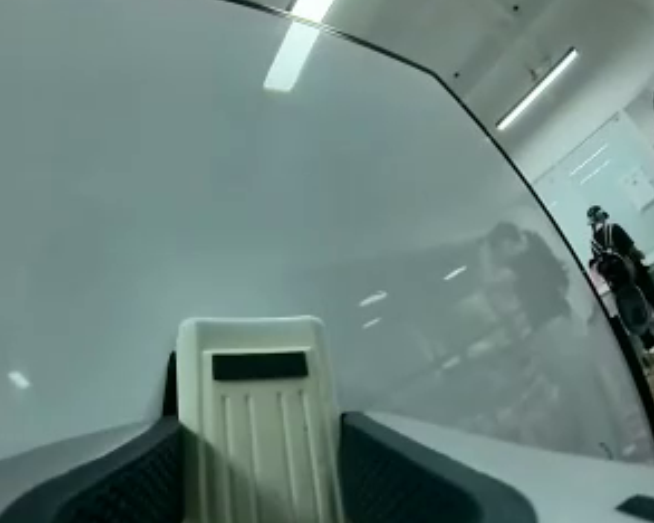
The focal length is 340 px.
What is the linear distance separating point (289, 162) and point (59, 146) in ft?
0.499

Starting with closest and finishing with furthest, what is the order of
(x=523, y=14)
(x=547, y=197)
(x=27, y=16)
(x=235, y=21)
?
1. (x=27, y=16)
2. (x=235, y=21)
3. (x=523, y=14)
4. (x=547, y=197)

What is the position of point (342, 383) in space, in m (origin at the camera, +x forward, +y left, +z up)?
(0.172, -0.009, -0.063)

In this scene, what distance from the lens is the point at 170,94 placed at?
0.206m

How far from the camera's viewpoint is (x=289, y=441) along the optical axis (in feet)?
0.323

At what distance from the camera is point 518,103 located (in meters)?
4.645

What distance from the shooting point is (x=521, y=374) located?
274 mm

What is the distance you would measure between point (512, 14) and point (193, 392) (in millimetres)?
4927

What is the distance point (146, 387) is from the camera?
11.6 cm

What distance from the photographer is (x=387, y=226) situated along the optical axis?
0.264 m

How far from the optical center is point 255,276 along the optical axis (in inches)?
6.80

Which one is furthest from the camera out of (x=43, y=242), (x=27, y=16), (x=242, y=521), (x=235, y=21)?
(x=235, y=21)

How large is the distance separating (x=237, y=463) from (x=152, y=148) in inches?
6.76

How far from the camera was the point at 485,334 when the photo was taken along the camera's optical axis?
268 mm

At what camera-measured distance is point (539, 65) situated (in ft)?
14.522

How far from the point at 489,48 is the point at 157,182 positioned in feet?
16.194

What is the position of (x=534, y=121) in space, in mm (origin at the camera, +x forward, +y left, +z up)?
(4705, -3204, 2054)

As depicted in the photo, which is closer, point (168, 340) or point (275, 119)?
point (168, 340)

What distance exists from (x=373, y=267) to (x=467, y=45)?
4.508m

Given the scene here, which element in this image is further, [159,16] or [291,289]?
[159,16]

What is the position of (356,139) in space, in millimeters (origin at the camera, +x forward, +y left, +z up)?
(310, -29, 114)

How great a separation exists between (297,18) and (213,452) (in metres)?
0.531
